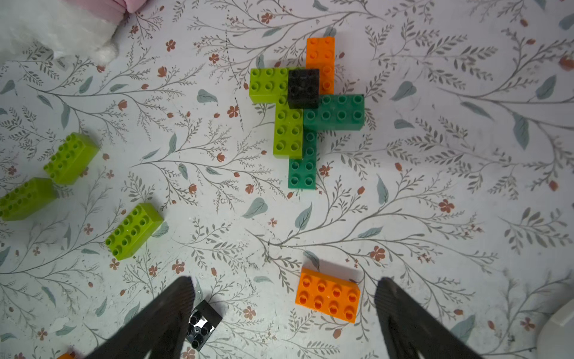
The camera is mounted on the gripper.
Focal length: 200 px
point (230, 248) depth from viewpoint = 10.1 inches
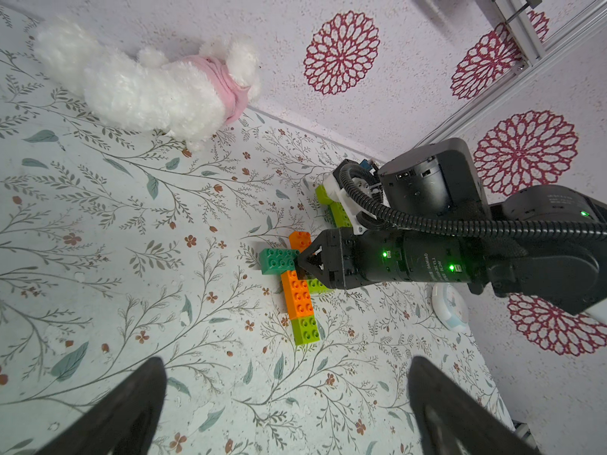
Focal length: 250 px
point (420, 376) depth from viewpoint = 3.5 inches
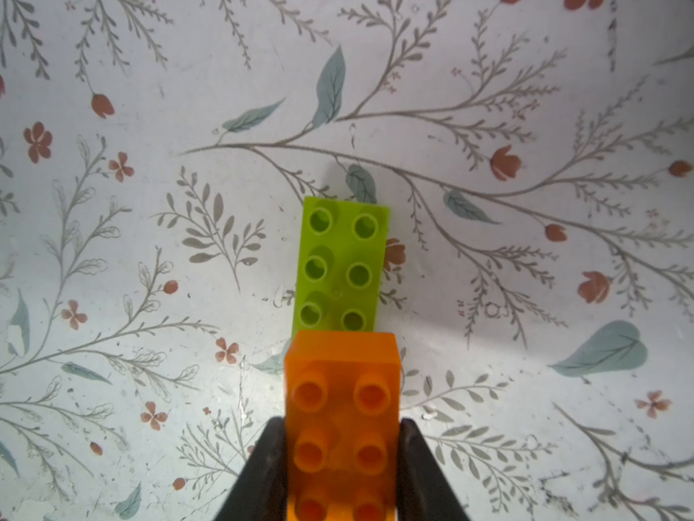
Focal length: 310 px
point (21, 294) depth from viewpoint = 6.4 inches
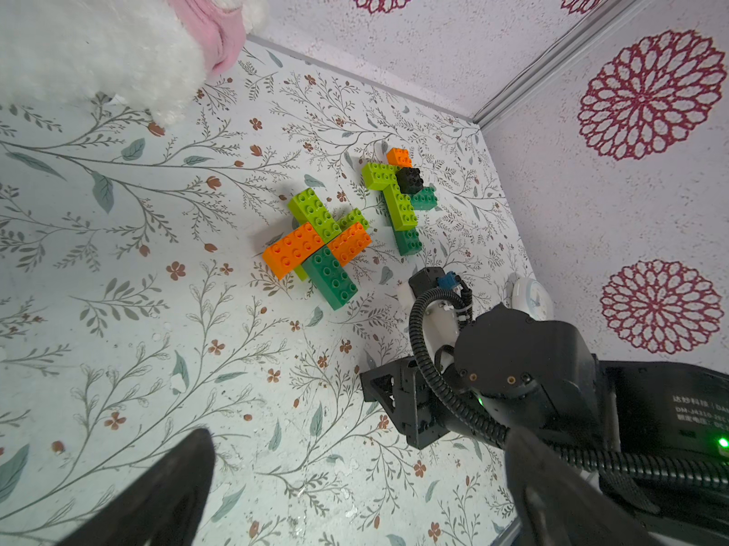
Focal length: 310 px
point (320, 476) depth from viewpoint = 12.3 inches
